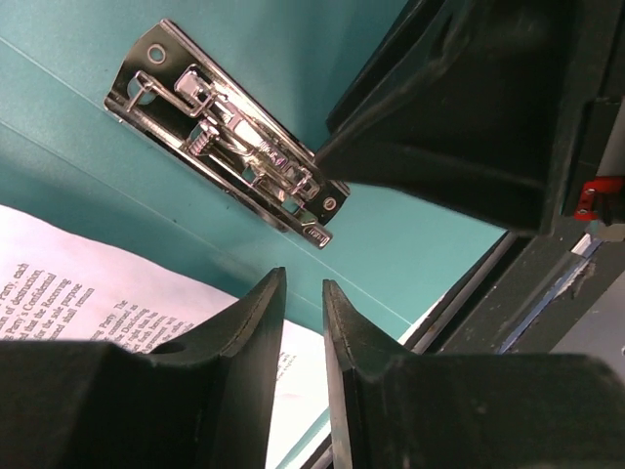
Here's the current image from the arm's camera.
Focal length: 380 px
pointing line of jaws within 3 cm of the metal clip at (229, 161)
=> Nope
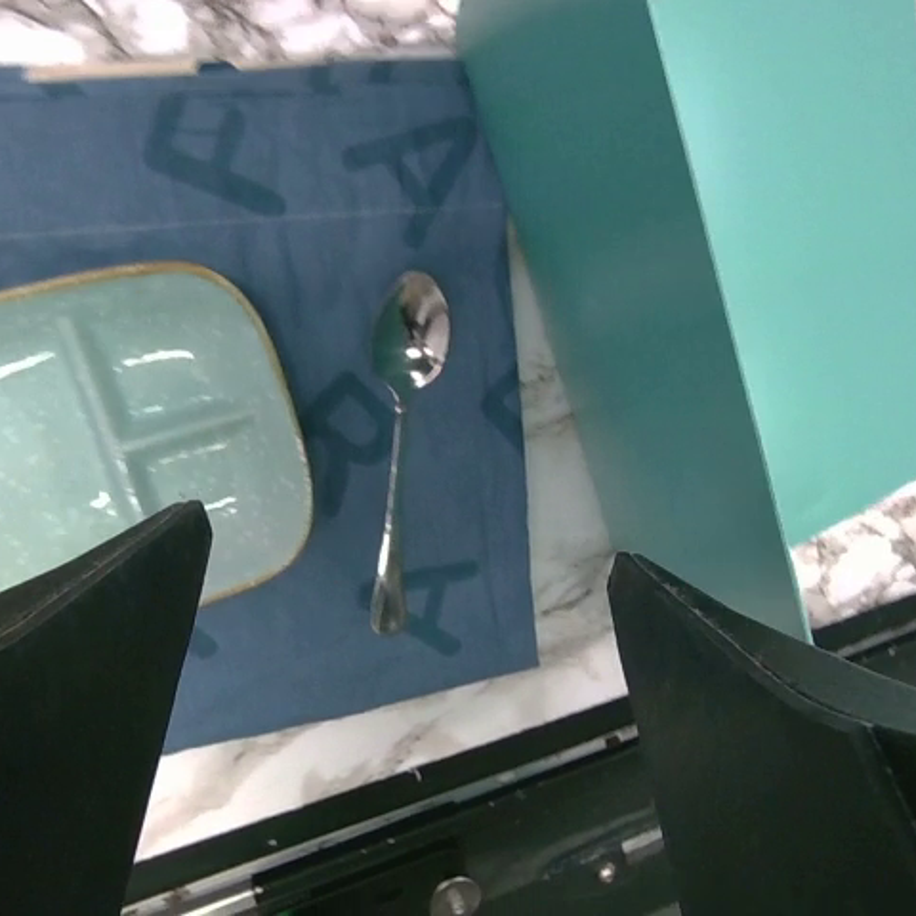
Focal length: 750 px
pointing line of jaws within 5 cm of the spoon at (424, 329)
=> Nope
